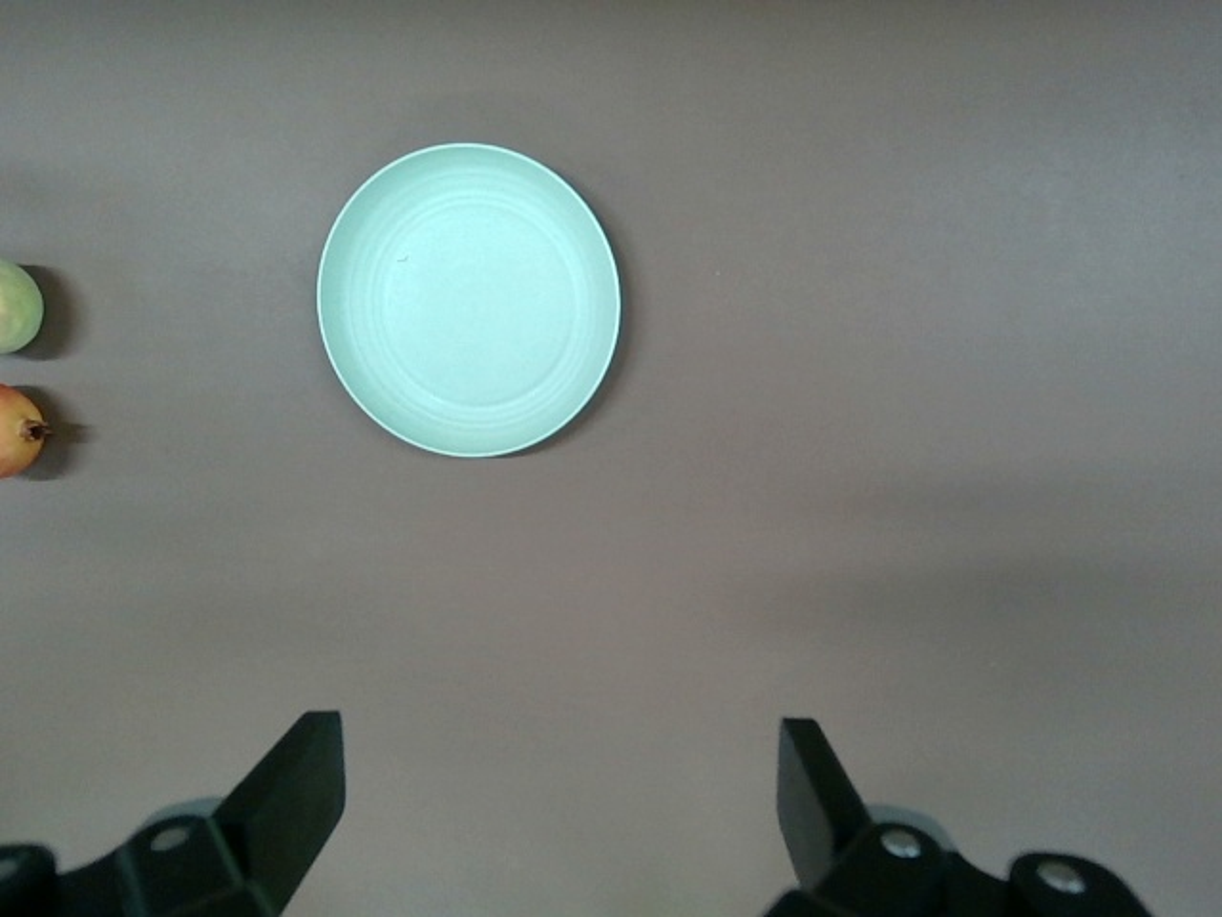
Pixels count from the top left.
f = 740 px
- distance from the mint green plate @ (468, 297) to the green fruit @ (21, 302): 13.3 in
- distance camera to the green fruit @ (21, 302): 21.9 in
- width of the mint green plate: 9.0 in
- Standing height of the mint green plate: 0.6 in
